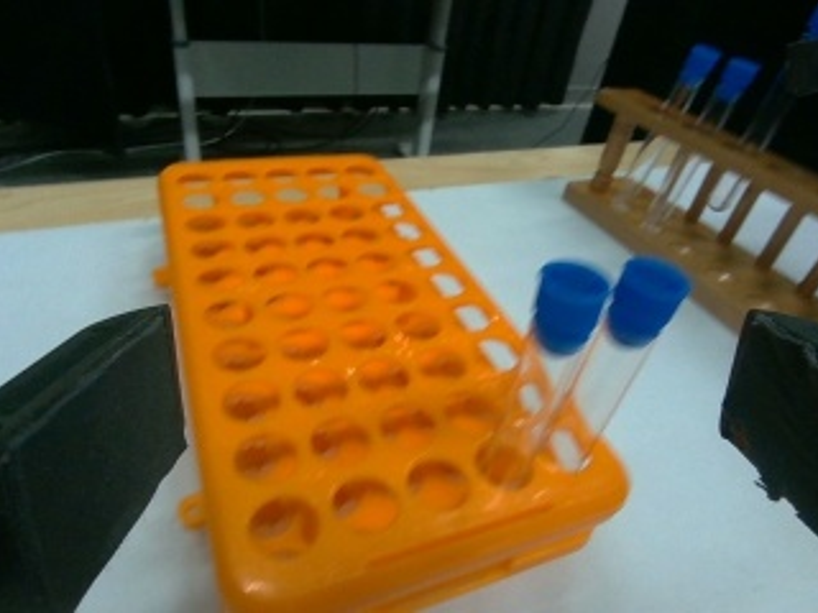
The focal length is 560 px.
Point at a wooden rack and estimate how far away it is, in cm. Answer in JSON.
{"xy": [740, 284], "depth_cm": 33.7}
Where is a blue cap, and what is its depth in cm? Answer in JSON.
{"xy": [653, 287], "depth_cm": 13.3}
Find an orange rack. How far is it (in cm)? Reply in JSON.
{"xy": [348, 338], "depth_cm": 21.1}
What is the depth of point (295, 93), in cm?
167.4
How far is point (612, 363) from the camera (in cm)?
14.7
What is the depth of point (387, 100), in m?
2.28
